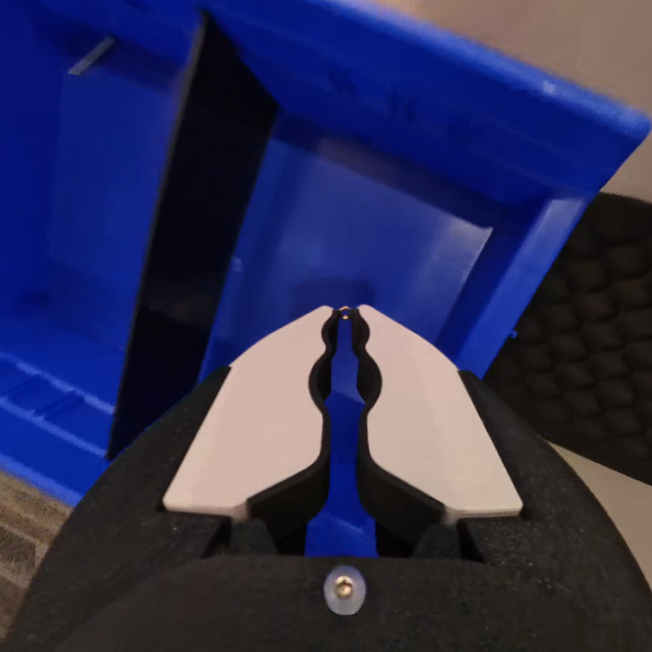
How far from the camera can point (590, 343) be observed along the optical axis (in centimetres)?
17.5

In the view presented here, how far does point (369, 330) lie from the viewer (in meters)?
0.112

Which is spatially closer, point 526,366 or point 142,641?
point 142,641

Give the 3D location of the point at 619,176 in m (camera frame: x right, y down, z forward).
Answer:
(0.144, -0.073, 0.171)

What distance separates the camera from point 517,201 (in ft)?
0.550

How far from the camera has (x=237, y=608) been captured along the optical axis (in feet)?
0.156

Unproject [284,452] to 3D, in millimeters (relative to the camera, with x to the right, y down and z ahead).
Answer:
(-8, 25, 73)

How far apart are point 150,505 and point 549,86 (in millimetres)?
126

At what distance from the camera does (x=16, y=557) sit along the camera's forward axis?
5.425 feet

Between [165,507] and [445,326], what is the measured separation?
0.175m

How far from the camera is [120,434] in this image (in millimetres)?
192

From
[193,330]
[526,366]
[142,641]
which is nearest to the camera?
[142,641]

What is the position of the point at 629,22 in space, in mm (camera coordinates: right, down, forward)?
(134, -134, 156)

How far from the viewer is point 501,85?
94mm

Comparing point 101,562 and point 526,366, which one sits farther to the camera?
point 526,366

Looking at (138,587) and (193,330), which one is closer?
(138,587)

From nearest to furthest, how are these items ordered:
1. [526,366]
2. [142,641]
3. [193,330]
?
[142,641] → [526,366] → [193,330]

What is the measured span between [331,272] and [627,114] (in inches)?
5.91

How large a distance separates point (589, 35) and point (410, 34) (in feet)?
0.435

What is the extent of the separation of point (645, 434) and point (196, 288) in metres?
0.248

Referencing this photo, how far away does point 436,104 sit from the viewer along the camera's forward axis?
119mm

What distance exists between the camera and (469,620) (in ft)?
0.147

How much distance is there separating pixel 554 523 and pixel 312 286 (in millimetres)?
179
